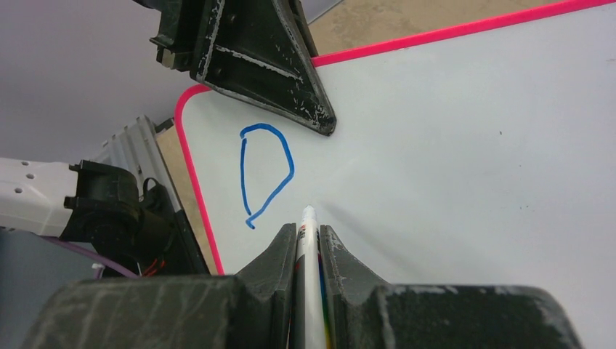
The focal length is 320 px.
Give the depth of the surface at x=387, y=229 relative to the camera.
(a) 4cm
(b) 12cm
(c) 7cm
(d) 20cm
(d)
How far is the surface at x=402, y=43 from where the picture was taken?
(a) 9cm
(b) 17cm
(b)
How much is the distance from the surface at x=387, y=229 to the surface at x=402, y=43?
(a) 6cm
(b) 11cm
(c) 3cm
(b)
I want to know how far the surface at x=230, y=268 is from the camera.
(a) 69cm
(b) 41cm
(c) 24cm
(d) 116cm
(c)
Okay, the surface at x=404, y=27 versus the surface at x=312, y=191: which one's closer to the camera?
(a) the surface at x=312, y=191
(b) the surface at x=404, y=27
(a)
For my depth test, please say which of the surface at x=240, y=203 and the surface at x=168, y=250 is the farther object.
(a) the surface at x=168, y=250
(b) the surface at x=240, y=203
(a)
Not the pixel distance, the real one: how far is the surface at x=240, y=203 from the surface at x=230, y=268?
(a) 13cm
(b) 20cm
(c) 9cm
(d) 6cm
(d)
